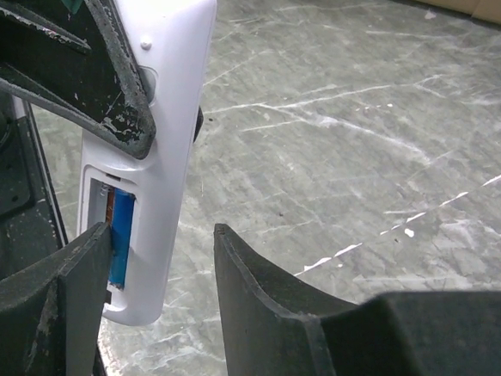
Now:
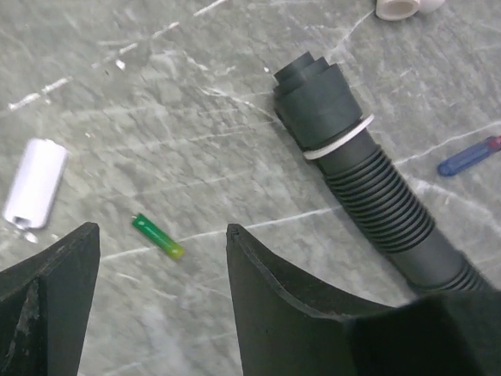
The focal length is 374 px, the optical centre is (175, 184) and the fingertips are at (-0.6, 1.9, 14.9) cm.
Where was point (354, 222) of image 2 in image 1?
out of view
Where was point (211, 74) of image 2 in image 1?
out of view
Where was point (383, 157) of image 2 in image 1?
out of view
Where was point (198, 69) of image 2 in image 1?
out of view
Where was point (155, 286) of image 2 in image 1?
out of view
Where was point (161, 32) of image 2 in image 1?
[448, 201]
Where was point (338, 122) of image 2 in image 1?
out of view
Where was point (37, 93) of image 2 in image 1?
[329, 257]
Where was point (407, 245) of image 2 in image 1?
out of view
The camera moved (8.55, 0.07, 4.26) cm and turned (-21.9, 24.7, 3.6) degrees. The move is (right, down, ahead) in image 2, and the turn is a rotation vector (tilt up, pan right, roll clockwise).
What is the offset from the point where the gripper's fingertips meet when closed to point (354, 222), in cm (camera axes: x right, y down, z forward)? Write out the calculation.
Same point in image 1: out of view, so can't triangulate
Depth by eye ≈ 30.4 cm
Right of the camera ≈ 14.7 cm
Down from the camera ≈ 3.1 cm
Offset = (right, down, depth) − fingertips = (14.7, 3.1, 30.4) − (-0.6, 1.9, 14.9) = (15.3, 1.2, 15.5) cm
Between the fingers? no
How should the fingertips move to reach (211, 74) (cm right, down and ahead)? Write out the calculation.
Same point in image 1: out of view, so can't triangulate
Depth by eye ≈ 30.0 cm
Right of the camera = (x − centre x) × depth / focal length = (211 − 175) × 30.0 / 374 = 2.9 cm
Down from the camera = (y − centre y) × depth / focal length = (74 − 184) × 30.0 / 374 = -8.8 cm
Offset = (right, down, depth) − fingertips = (2.9, -8.8, 30.0) − (-0.6, 1.9, 14.9) = (3.5, -10.7, 15.1) cm
Between the fingers? no
